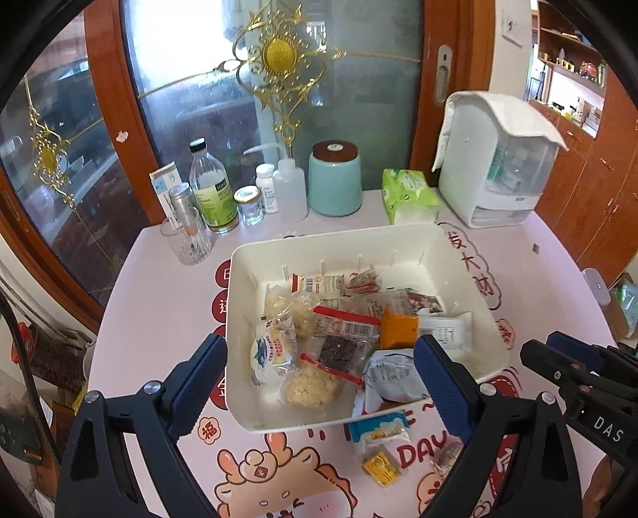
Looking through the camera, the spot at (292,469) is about 222 millimeters away.
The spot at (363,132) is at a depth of 486 millimeters.
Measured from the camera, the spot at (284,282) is 395 millimeters away.
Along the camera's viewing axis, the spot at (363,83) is 391 millimeters out.
